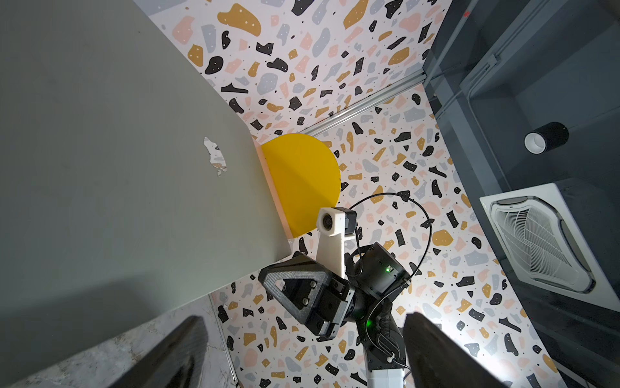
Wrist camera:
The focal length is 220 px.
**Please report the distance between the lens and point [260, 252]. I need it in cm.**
23.9

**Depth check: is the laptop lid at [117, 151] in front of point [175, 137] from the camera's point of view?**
yes

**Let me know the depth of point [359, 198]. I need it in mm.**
764

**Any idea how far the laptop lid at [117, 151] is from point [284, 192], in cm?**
32.9

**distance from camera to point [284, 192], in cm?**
42.9

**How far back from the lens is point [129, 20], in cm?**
15.0

